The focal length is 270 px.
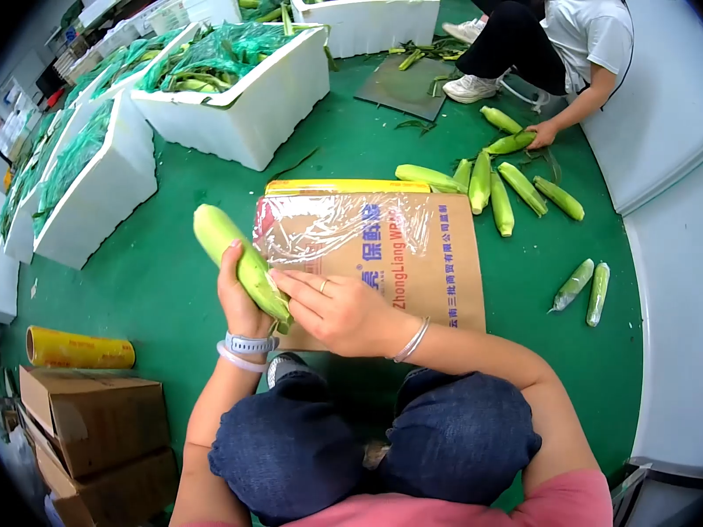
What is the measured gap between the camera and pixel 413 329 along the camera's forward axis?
26.7 cm

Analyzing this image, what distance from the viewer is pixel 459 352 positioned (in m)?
0.267

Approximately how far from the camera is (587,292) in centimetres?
64.4

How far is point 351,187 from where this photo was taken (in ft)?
2.111

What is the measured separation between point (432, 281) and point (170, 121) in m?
0.966

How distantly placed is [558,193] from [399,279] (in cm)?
70.9

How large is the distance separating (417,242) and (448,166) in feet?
1.349

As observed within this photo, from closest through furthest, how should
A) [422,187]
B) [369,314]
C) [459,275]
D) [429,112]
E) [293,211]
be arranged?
1. [369,314]
2. [459,275]
3. [293,211]
4. [422,187]
5. [429,112]

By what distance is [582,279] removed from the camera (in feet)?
1.973

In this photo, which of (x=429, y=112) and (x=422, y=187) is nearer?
(x=422, y=187)

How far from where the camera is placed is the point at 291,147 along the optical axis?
0.814 meters

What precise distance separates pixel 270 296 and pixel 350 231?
25.0 cm

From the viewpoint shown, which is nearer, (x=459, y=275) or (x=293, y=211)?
(x=459, y=275)

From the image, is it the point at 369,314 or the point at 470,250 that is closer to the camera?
the point at 369,314

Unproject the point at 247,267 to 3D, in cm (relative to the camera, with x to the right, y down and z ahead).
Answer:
(-11.6, 0.4, 28.5)

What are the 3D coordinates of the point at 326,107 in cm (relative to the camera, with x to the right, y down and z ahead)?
(-9.5, -56.4, 85.6)

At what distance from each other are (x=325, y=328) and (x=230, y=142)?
2.241 ft

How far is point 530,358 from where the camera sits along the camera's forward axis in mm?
263

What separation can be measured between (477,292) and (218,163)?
2.871 feet

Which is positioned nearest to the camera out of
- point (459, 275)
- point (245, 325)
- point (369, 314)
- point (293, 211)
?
point (369, 314)

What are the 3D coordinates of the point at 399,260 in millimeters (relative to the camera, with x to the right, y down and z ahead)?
(85, -6, 477)

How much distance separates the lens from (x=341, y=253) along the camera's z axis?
0.484m

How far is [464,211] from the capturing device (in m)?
0.497
